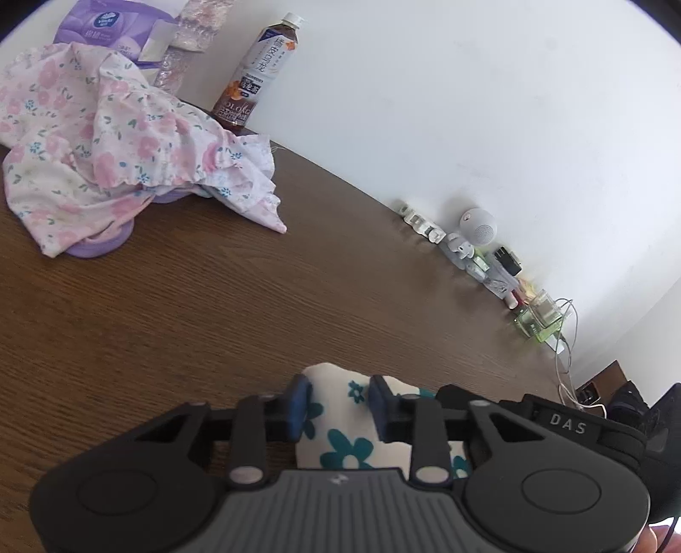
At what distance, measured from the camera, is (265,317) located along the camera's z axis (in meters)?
0.22

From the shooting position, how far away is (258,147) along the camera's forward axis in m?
0.29

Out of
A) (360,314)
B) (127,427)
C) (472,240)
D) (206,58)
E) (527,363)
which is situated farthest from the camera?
(472,240)

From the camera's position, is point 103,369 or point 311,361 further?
point 311,361

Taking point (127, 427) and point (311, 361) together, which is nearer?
point (127, 427)

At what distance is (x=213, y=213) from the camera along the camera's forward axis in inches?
10.35

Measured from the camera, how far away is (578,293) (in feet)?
2.92

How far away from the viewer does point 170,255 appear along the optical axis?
20.3cm

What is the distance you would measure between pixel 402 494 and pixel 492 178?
2.336 feet

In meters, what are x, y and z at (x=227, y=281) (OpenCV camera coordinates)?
(-0.083, -0.019, 0.223)

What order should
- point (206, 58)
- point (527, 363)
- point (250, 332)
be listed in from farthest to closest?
point (527, 363), point (206, 58), point (250, 332)

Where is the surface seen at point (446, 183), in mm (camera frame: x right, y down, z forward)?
(224, -261, 606)

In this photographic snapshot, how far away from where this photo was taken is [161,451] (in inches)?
2.43

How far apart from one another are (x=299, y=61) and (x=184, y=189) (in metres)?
0.36

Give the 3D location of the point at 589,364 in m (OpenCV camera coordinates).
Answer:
(1.335, 0.306, 1.289)

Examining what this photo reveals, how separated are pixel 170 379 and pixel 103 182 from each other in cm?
14.3

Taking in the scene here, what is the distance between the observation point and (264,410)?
0.09 metres

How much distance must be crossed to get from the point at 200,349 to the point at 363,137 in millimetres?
505

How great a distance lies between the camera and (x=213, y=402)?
15.7 centimetres

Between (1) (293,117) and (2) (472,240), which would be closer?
(1) (293,117)

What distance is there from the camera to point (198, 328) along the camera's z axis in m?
0.18

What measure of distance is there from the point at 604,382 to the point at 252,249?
60.18 inches

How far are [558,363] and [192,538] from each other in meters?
1.03
